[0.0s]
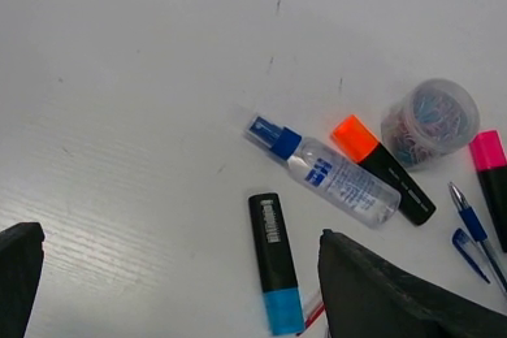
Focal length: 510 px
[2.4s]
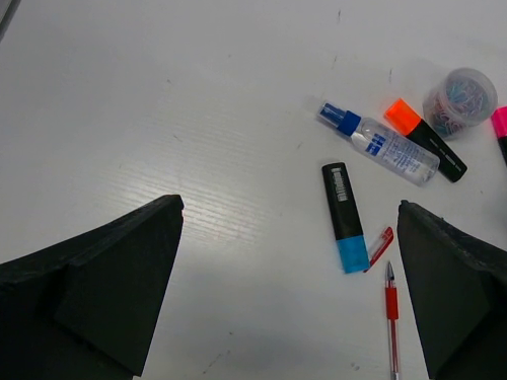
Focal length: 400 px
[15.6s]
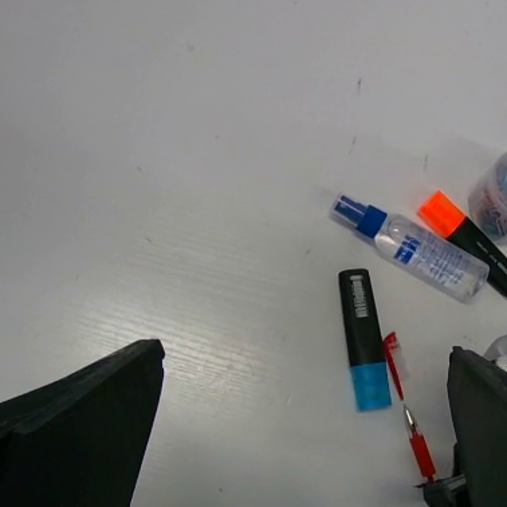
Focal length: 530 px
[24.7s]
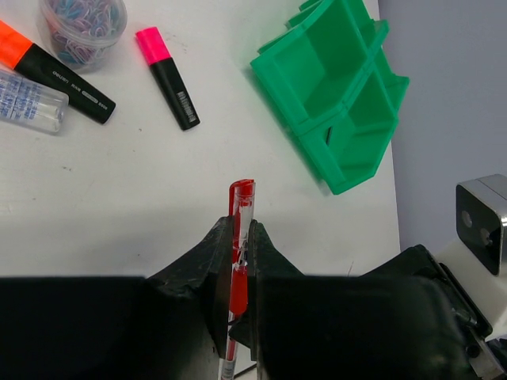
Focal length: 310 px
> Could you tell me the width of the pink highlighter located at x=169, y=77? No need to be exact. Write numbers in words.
Twenty-four millimetres.
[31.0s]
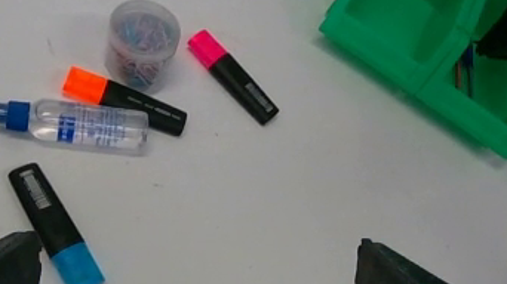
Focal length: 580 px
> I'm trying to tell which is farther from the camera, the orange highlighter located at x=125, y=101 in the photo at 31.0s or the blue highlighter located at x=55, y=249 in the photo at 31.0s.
The orange highlighter.
